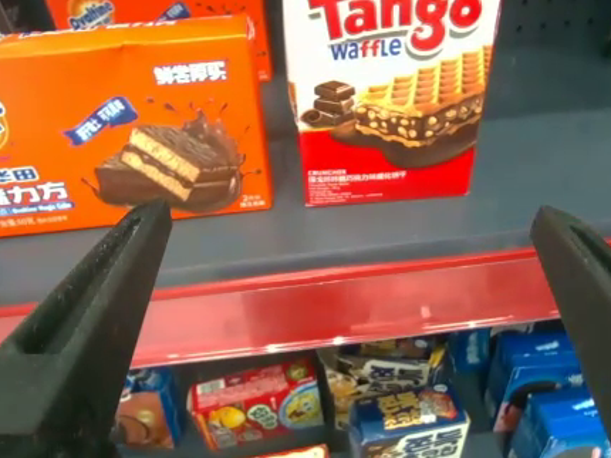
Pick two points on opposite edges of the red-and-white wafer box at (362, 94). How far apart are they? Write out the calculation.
Actual size ≈ 10.0 cm
Opposite edges: (290, 94), (485, 94)
Size in pixels = 485 - 290 = 195 px
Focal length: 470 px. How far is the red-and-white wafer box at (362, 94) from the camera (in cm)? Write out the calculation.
Depth = focal length · actual size / size in pixels = 470 · 10.0 / 195 = 24.1 cm
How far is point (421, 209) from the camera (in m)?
0.273
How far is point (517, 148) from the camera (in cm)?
32.0
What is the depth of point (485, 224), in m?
0.260
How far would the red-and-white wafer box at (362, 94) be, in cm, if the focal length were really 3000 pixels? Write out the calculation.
Depth = focal length · actual size / size in pixels = 3000 · 10.0 / 195 = 153.8 cm
